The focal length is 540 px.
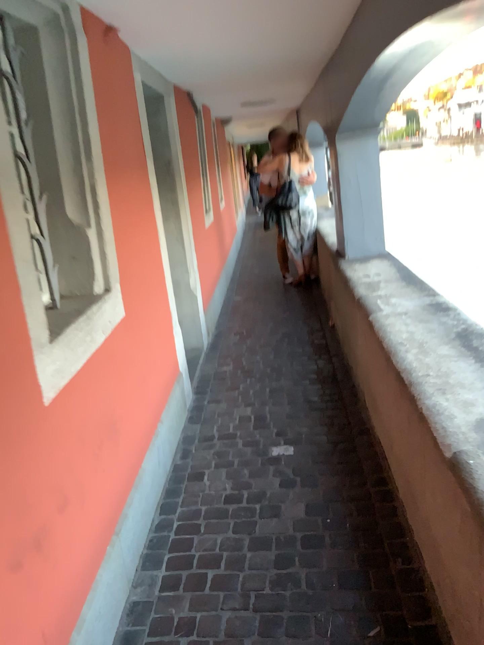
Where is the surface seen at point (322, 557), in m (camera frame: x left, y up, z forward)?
(-0.29, -0.85, 1.89)

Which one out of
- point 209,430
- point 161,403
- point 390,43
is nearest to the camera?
point 390,43

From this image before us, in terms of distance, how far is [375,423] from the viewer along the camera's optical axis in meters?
2.56

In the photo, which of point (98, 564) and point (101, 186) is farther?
point (101, 186)

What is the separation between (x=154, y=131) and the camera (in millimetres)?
3416

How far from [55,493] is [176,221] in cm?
271

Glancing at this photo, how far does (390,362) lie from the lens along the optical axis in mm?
2062

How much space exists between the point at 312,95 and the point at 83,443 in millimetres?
3269

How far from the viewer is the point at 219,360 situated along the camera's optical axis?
3959 millimetres

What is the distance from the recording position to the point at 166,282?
307 centimetres

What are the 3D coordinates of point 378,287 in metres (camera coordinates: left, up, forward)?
(-0.76, 0.16, 2.99)

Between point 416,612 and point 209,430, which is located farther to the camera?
point 209,430

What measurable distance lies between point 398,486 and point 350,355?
4.30 feet

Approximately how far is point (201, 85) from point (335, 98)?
1081 millimetres

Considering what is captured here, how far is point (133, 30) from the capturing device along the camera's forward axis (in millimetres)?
2383

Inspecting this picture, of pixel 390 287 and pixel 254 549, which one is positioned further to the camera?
pixel 390 287

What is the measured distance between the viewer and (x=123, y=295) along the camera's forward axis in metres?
2.30

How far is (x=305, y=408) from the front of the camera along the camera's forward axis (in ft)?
10.0

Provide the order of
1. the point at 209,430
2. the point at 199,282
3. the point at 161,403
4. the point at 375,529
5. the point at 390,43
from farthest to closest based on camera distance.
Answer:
the point at 199,282 → the point at 209,430 → the point at 161,403 → the point at 375,529 → the point at 390,43

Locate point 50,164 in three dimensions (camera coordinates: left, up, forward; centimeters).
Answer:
(67, 54, 191)

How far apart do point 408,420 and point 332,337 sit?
7.45ft

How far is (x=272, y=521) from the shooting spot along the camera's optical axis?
83.2 inches

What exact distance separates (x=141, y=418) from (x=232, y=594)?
2.73 ft
